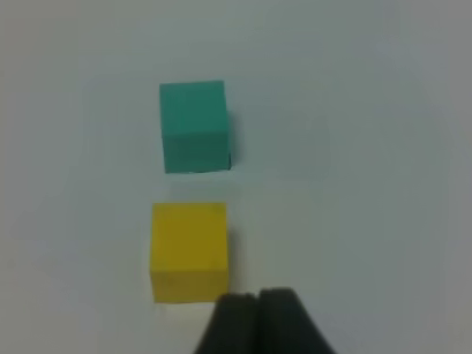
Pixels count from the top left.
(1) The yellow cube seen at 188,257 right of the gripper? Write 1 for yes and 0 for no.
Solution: 0
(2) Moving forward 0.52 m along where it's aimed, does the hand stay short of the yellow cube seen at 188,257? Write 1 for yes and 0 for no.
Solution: 0
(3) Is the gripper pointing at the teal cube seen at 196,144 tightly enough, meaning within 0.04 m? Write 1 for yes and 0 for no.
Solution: 0
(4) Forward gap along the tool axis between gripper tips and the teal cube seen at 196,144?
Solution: 0.289 m.
